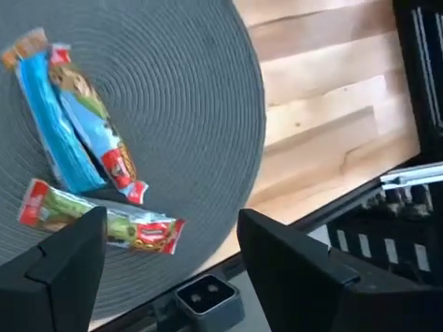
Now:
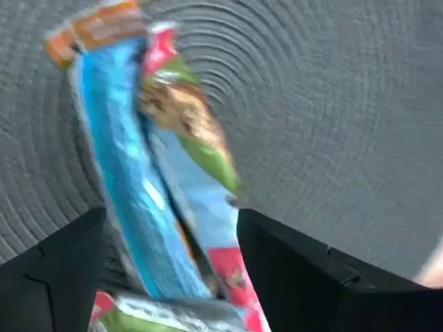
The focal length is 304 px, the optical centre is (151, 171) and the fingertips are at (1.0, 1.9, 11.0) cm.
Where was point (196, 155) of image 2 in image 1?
[84, 103]
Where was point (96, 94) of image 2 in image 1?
[29, 77]
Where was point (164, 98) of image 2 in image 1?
[63, 75]
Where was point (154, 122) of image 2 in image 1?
[60, 88]
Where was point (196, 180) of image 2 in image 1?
[87, 117]
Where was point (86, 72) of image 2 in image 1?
[23, 68]
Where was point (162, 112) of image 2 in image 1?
[63, 82]
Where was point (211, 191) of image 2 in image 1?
[95, 122]
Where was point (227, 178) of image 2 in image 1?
[102, 113]
